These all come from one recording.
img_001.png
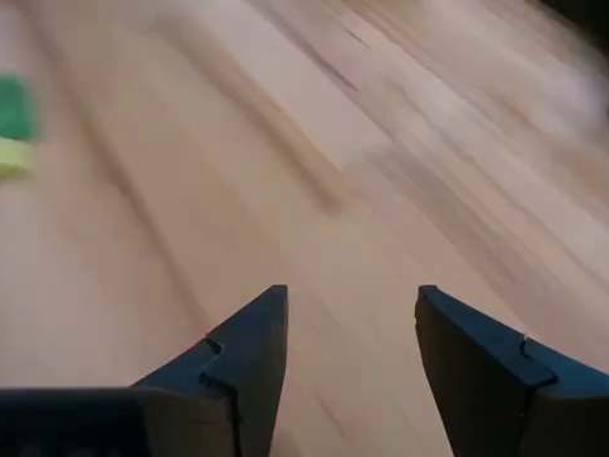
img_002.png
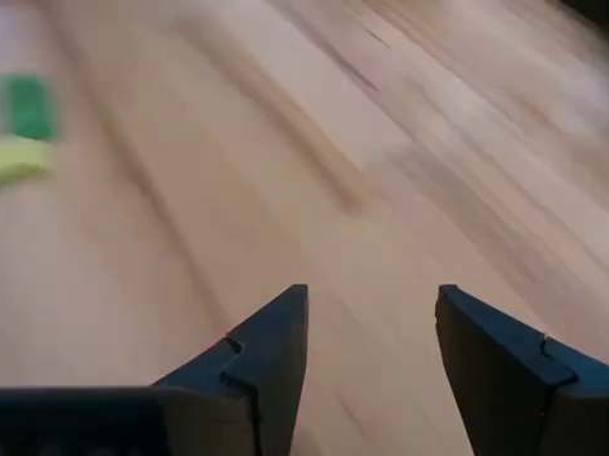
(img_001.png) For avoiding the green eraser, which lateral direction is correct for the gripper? right
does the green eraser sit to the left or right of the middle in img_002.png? left
